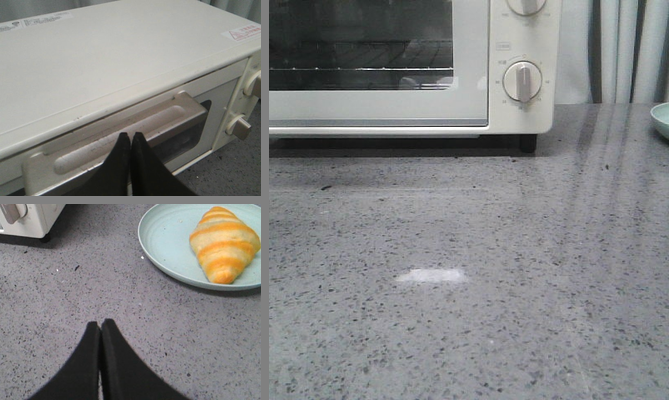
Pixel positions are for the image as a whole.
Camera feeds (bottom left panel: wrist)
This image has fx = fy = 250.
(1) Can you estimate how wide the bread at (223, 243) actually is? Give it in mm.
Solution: 79mm
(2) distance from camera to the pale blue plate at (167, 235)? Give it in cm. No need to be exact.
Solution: 39cm
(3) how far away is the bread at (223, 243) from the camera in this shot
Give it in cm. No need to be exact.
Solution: 30cm
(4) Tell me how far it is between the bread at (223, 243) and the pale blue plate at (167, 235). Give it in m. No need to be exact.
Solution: 0.09m
